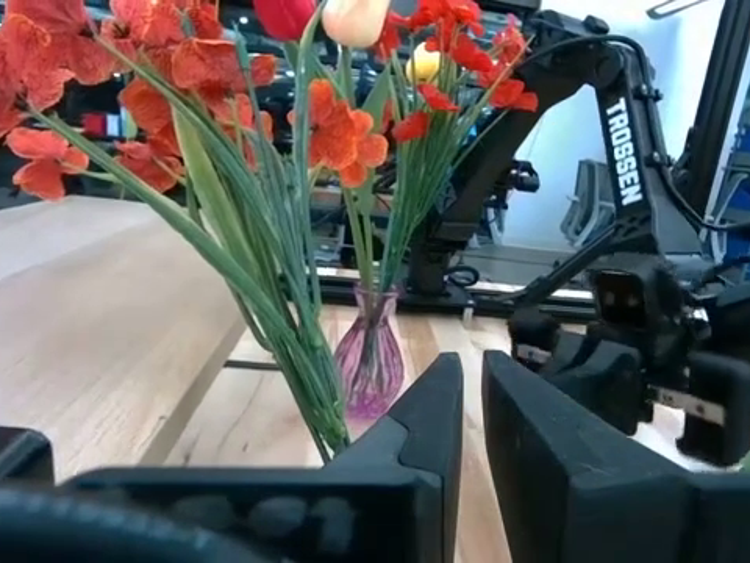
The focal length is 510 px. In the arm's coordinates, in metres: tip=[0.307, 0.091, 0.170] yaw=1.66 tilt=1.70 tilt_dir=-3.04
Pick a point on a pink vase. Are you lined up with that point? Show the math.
Pink vase: pixel (369, 352)
Where the gripper would land if lowered vertically: (461, 516)
Offset right in the image: about -0.052 m
Offset up in the image: about 0.293 m
Image right, in the arm's axes = (cos(yaw), sin(yaw)) = (cos(1.66), sin(1.66)) = (-0.089, 0.996)
Image up, in the arm's axes = (-sin(yaw), cos(yaw)) = (-0.996, -0.089)
Move = offset right * image right + offset up * image up = -0.052 * (-0.089, 0.996) + 0.293 * (-0.996, -0.089) = (-0.287, -0.078) m
Target = tip + move = (0.307, 0.091) + (-0.287, -0.078) = (0.020, 0.013) m
Length of the move = sqrt((-0.287)^2 + (-0.078)^2) = 0.297 m
Lined up (within 0.02 m)? 0.297 >= 0.02, so no
